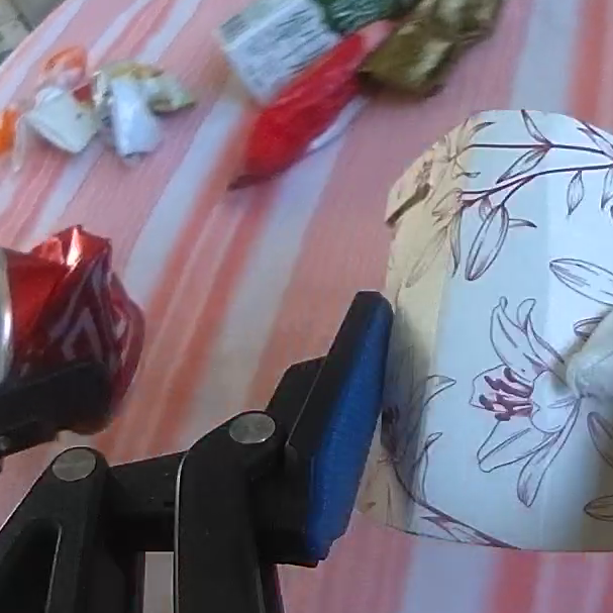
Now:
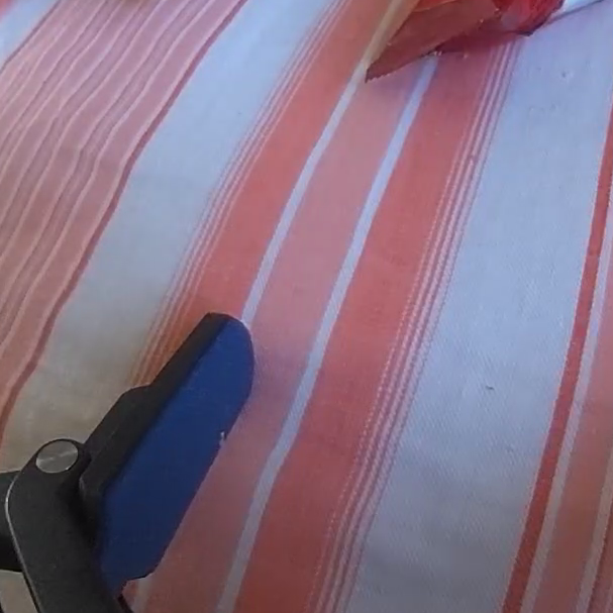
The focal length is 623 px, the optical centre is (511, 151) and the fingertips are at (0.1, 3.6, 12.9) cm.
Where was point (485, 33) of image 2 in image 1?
[261, 176]
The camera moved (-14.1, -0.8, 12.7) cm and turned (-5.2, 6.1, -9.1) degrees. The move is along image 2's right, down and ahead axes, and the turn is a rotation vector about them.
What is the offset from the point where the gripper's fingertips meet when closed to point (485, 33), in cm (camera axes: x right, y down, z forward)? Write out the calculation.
Same point in image 1: (261, 176)
Lens distortion: too large to triangulate
Depth ≈ 14.0 cm
Right of the camera = (x - centre x) * depth / focal length = (485 - 511) * 14.0 / 623 = -0.6 cm
Down from the camera = (y - centre y) * depth / focal length = (33 - 151) * 14.0 / 623 = -2.7 cm
From the fingertips = (right, down, depth) - fingertips = (-0.6, -2.7, 14.0) - (0.1, 3.6, 12.9) = (-0.7, -6.3, 1.1) cm
Between the fingers? no
